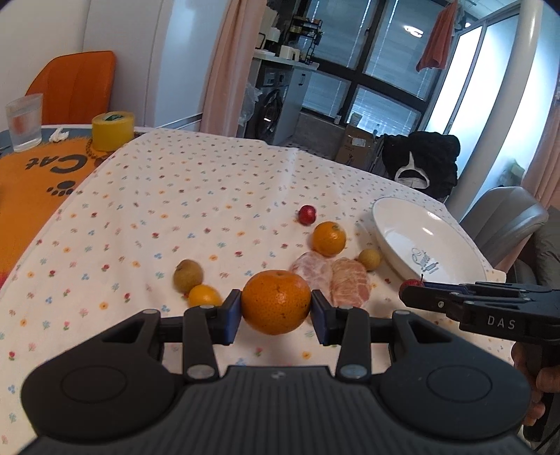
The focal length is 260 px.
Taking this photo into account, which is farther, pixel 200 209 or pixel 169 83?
pixel 169 83

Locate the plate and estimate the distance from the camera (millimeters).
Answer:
[420,242], 366 millimeters

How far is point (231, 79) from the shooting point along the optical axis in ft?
3.426

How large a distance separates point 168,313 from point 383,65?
2925mm

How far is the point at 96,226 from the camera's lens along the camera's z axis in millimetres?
225

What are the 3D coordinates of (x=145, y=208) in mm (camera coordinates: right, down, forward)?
(-150, -30, 269)

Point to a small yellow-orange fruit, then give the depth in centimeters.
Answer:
(205, 296), 18.8 centimeters

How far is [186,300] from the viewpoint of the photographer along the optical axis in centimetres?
20.1

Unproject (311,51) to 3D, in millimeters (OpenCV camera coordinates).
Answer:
(359, -1935, 2245)

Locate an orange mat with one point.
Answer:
(32, 175)

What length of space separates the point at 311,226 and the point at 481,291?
0.217 meters

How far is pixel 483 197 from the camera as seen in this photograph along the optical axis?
3.347 ft

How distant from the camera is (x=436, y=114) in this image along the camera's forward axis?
1.896 m

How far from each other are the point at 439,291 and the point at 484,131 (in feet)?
4.438

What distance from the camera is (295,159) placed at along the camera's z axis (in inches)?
19.58

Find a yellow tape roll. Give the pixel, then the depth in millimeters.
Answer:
[113,130], 341 millimeters

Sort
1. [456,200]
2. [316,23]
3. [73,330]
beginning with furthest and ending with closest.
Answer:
1. [316,23]
2. [456,200]
3. [73,330]

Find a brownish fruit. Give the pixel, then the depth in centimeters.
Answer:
(188, 275), 19.7 centimeters

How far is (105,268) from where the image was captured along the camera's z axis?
7.62 inches

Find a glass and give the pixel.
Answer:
(23, 121)

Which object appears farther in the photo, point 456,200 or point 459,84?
point 459,84

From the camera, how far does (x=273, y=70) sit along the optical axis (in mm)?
1519

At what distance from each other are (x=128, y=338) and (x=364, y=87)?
2.949 m
